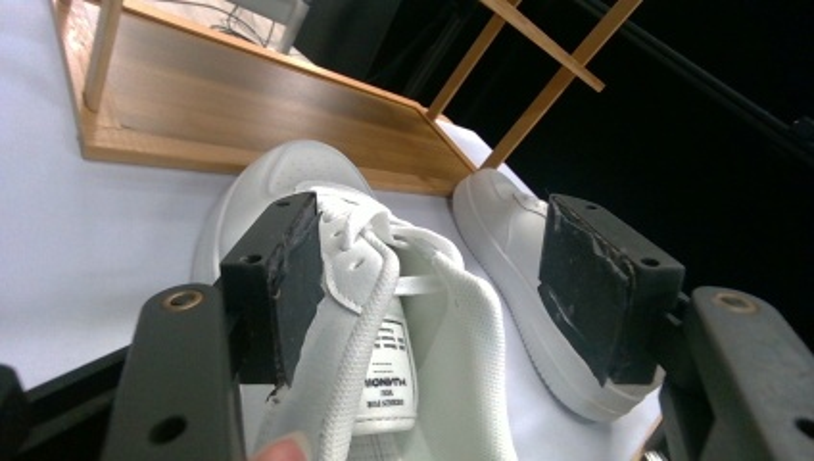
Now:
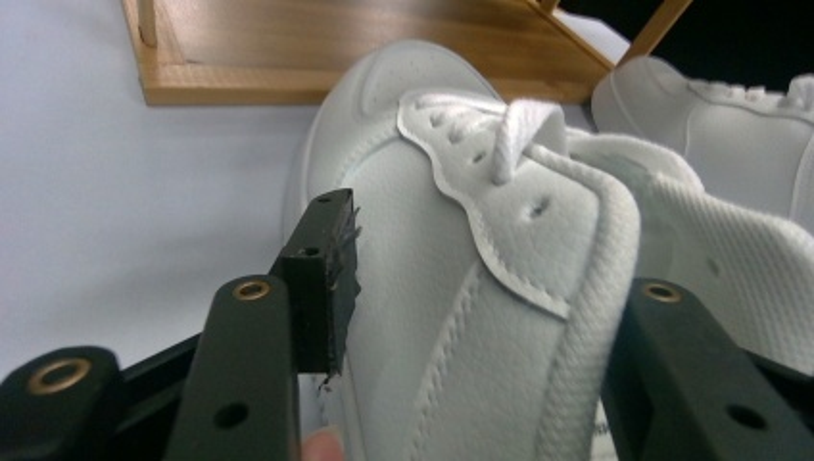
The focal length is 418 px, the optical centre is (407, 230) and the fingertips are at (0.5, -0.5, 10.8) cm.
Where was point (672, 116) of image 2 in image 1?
[502, 216]
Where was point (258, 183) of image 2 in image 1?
[174, 232]
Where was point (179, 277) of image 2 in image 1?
[101, 300]
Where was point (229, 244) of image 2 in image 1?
[146, 278]
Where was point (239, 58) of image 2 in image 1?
[167, 129]
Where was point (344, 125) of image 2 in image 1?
[253, 199]
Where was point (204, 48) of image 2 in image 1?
[138, 117]
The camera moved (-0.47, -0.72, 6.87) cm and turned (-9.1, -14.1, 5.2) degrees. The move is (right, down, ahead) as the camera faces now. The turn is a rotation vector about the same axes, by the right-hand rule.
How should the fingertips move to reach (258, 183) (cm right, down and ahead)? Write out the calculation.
Same point in image 1: (174, 232)
Lens distortion: small
With the camera's turn undone = (174, 232) rotated by (9.1, 14.1, -5.2) degrees = (292, 183)
Shift in x = 292 - 258 = 34 px
Pixels from centre = 292 - 407 = -115 px
Depth = (focal length × move right - pixels from centre × move ahead) / shift = (418 × (-0.47) - (-115) × 6.87) / 34 = (-196.46 - (-790.05)) / 34 = 593.59 / 34 = 17.5 cm
Right of the camera = (x - centre x) × depth / focal length = (258 - 407) × 17.5 / 418 = -6.2 cm
Down from the camera = (y - centre y) × depth / focal length = (183 - 230) × 17.5 / 418 = -2.0 cm
Offset = (right, down, depth) - fingertips = (-6.2, -2.0, 17.5) - (0.5, -0.5, 10.8) = (-6.7, -1.5, 6.7) cm
Would closing now pinch that exact spot? no
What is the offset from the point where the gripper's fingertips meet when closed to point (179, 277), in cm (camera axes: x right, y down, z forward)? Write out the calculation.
Same point in image 1: (101, 300)
Lens distortion: small
With the camera's turn undone = (101, 300) rotated by (9.1, 14.1, -5.2) degrees = (244, 247)
Shift in x = 244 - 179 = 65 px
Pixels from centre = 244 - 407 = -163 px
Depth = (focal length × move right - pixels from centre × move ahead) / shift = (418 × (-0.47) - (-163) × 6.87) / 65 = (-196.46 - (-1119.81)) / 65 = 923.35 / 65 = 14.2 cm
Right of the camera = (x - centre x) × depth / focal length = (179 - 407) × 14.2 / 418 = -7.7 cm
Down from the camera = (y - centre y) × depth / focal length = (277 - 230) × 14.2 / 418 = 1.6 cm
Offset = (right, down, depth) - fingertips = (-7.7, 1.6, 14.2) - (0.5, -0.5, 10.8) = (-8.2, 2.1, 3.4) cm
Would closing now pinch that exact spot? no
